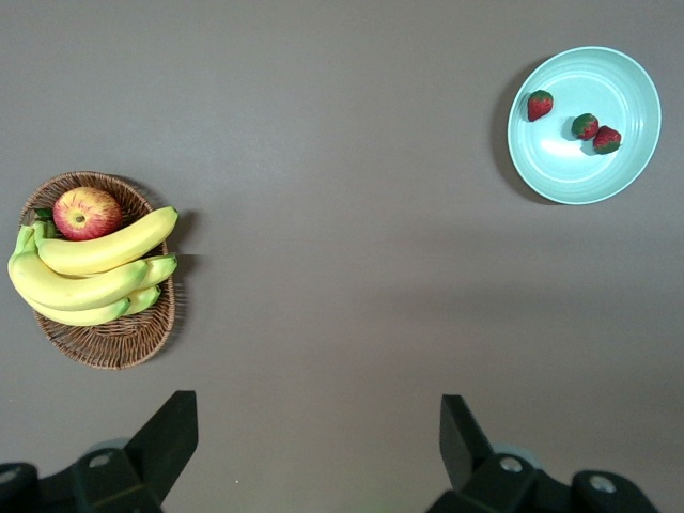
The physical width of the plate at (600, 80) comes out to 19.5 cm.
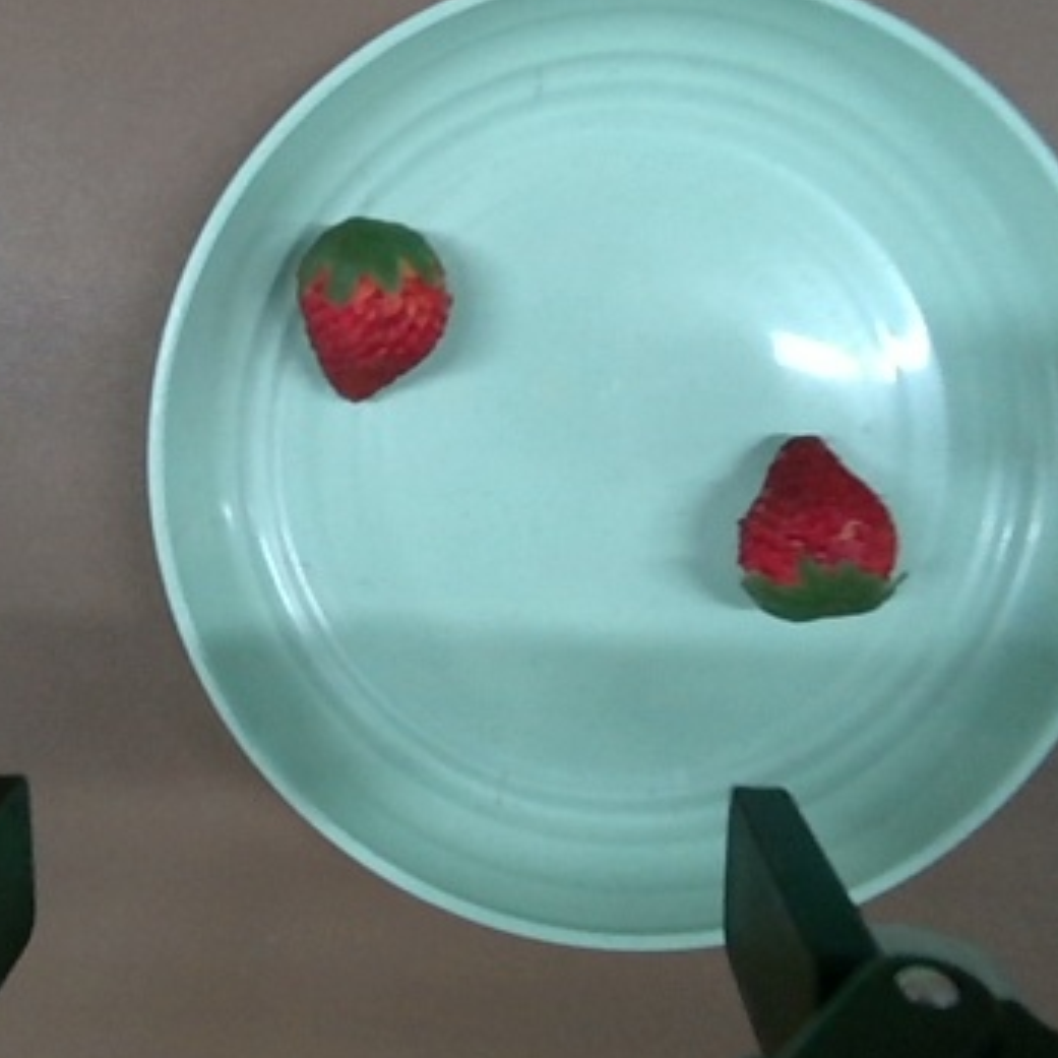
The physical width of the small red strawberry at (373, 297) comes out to 2.9 cm.
